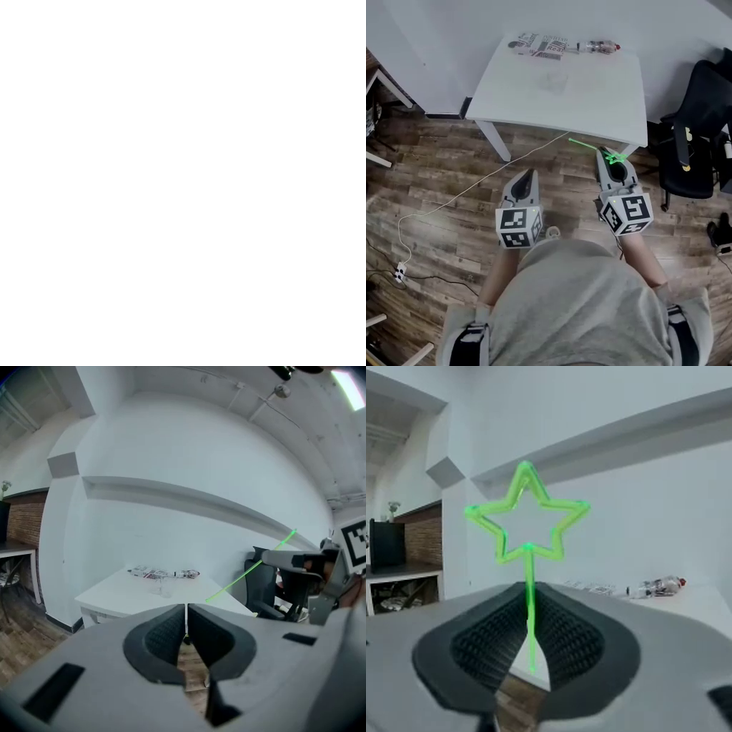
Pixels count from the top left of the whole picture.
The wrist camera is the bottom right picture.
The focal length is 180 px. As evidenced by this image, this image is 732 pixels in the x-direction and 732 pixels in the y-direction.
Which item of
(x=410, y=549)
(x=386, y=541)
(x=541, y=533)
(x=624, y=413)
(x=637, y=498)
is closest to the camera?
(x=624, y=413)

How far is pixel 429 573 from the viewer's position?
1.597m

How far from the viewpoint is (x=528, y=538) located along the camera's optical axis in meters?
1.123

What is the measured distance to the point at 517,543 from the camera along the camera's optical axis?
117.3cm

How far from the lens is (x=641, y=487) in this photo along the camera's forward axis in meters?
0.747

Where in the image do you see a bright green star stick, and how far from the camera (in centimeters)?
(529,518), 109.9 centimeters

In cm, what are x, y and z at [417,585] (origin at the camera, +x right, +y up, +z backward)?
(-142.2, -47.9, -177.8)

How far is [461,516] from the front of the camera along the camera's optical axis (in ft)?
3.892

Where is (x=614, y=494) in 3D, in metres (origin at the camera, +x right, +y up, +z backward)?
(0.313, 0.244, -0.818)

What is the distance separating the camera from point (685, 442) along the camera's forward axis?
0.607 metres

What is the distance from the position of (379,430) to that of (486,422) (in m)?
2.809

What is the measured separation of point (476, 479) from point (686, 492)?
1270mm

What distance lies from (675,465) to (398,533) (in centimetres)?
250.0

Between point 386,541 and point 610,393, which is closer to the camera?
point 610,393

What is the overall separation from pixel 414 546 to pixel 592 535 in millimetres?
2540

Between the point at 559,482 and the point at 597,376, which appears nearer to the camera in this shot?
the point at 597,376

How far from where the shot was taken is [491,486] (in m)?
1.265

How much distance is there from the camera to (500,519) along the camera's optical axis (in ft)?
4.062
